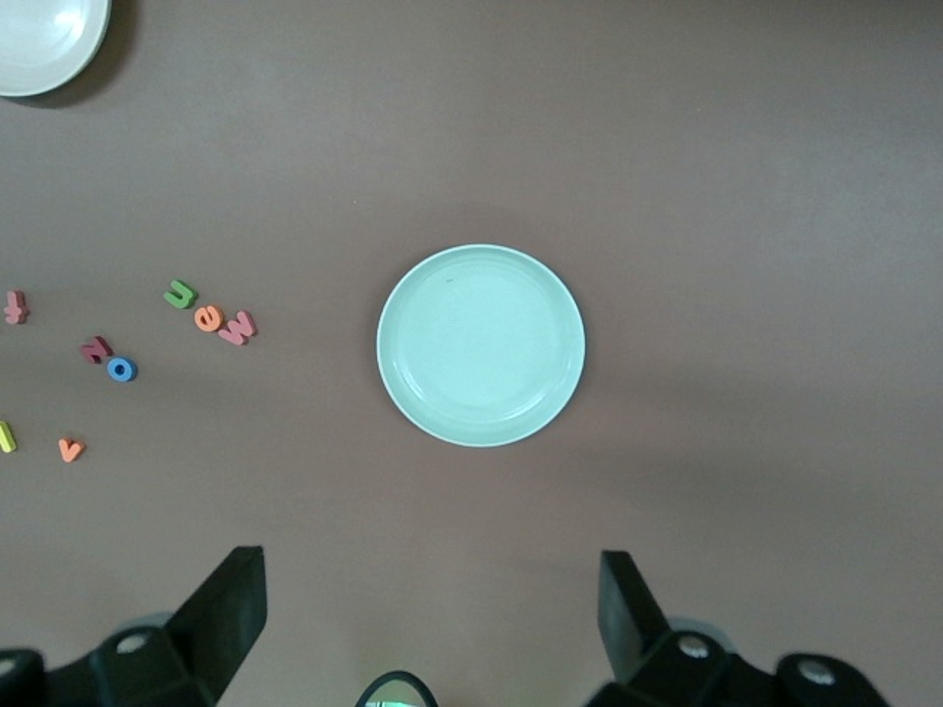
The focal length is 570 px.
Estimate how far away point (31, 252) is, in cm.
56.5
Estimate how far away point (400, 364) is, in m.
0.565
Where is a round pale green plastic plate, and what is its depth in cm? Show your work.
Location: (479, 335)
Opposite edges: (377, 345), (584, 345)
Size in the image = 584 − 377 = 207 px
Physical size ≈ 19.7 cm
Distance from the camera = focal length × physical size ÷ size in the image = 570 × 19.7 ÷ 207 = 54.2 cm
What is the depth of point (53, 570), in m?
0.648
